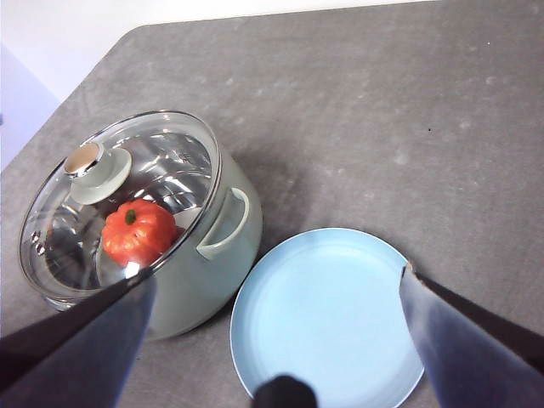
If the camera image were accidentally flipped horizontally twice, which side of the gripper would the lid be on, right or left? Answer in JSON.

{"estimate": "left"}

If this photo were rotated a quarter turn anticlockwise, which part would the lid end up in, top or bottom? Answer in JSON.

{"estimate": "bottom"}

